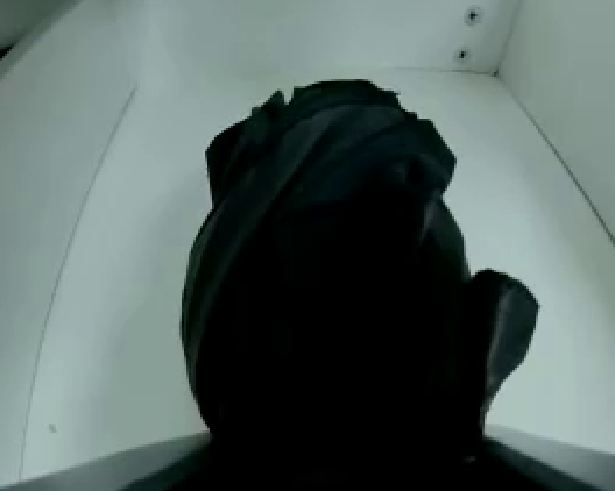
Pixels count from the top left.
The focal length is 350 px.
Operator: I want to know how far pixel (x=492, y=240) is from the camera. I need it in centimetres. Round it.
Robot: About 16cm
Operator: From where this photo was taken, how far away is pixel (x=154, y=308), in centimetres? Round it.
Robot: About 15cm
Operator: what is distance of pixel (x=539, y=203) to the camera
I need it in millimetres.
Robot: About 173mm
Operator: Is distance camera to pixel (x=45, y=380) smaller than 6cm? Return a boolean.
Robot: False
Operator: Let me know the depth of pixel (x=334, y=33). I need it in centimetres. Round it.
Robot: About 23cm
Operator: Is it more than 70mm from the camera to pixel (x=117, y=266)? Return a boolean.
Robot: True
